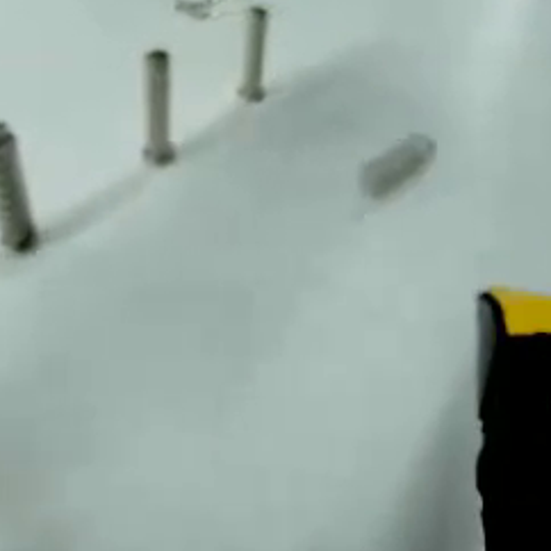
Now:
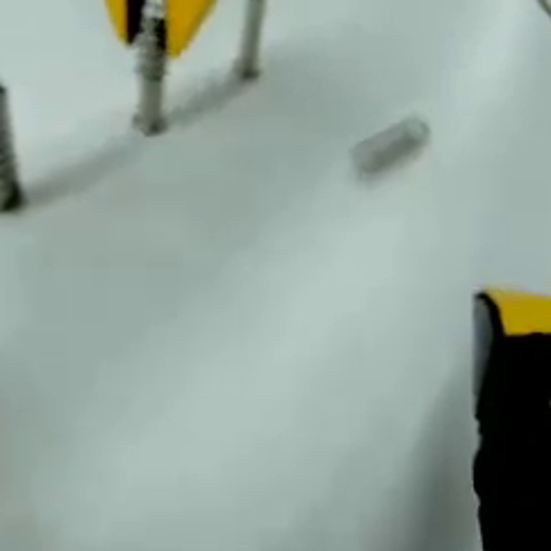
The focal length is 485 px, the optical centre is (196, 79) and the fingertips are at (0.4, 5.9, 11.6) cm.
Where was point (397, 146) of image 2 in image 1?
[404, 165]
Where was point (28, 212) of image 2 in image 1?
[41, 252]
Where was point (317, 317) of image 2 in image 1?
[327, 340]
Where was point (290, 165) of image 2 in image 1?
[298, 189]
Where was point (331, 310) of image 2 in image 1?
[340, 332]
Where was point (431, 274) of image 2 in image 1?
[436, 289]
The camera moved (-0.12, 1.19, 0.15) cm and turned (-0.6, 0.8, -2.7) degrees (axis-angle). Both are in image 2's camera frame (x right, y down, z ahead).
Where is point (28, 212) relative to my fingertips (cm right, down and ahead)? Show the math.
Same point in image 1: (41, 252)
Lens distortion: too large to triangulate
Estimated depth ~ 18.2 cm
Right of the camera ~ -6.8 cm
Down from the camera ~ 5.4 cm
Offset = (right, down, depth) - fingertips = (-6.8, 5.4, 18.2) - (0.4, 5.9, 11.6) = (-7.2, -0.5, 6.6) cm
If I closed now, would that point be between the fingertips? no
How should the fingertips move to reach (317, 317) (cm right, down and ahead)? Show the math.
Same point in image 1: (327, 340)
Lens distortion: too large to triangulate
Estimated depth ~ 14.9 cm
Right of the camera ~ 4.2 cm
Down from the camera ~ 8.2 cm
Offset = (right, down, depth) - fingertips = (4.2, 8.2, 14.9) - (0.4, 5.9, 11.6) = (3.8, 2.3, 3.3) cm
If I closed now, would that point be between the fingertips? no
